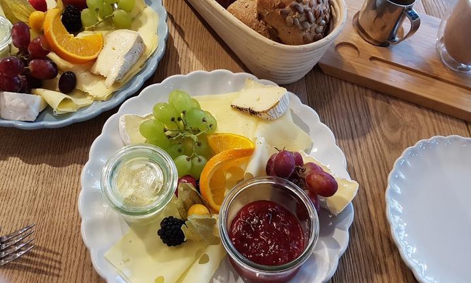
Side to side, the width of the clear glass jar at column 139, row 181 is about 0.070 metres.
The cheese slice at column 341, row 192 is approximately 0.033 metres in width.
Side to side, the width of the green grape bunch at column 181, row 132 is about 0.068 metres.
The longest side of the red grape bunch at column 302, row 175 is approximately 0.066 metres.
